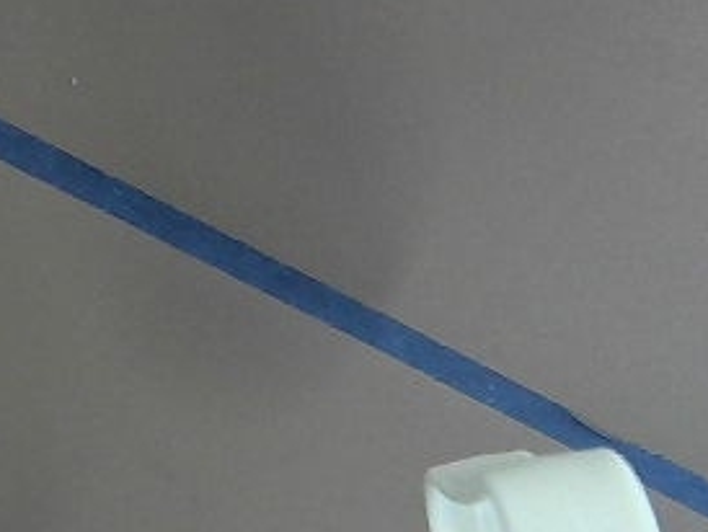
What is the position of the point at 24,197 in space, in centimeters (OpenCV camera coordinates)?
(-8.9, -1.9, 32.2)

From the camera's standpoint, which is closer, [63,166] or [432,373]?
[63,166]

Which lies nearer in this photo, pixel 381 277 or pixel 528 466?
pixel 528 466

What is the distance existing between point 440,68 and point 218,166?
6.8cm

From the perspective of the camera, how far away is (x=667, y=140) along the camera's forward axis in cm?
35.7

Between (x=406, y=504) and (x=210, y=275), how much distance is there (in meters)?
0.089

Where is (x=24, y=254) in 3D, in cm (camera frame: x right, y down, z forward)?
(-9.0, -0.3, 32.4)

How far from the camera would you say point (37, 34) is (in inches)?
12.59

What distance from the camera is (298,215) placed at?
1.108 feet

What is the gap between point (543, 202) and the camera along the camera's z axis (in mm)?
351

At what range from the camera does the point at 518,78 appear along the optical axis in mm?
347

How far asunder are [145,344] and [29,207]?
1.93 inches

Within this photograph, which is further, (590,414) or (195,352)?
(590,414)

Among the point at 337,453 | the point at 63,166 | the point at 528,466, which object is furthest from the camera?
the point at 337,453

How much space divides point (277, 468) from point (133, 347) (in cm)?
5.4

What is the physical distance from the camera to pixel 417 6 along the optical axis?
13.37 inches

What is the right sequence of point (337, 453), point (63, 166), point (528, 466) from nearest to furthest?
point (528, 466), point (63, 166), point (337, 453)

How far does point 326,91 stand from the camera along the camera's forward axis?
13.25 inches

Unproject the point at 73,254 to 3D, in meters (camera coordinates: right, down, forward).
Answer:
(-0.077, -0.003, 0.326)

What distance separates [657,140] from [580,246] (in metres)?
0.038

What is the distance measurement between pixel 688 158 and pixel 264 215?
0.411 ft

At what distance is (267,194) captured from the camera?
0.335 meters

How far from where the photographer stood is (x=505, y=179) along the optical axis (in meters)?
0.349
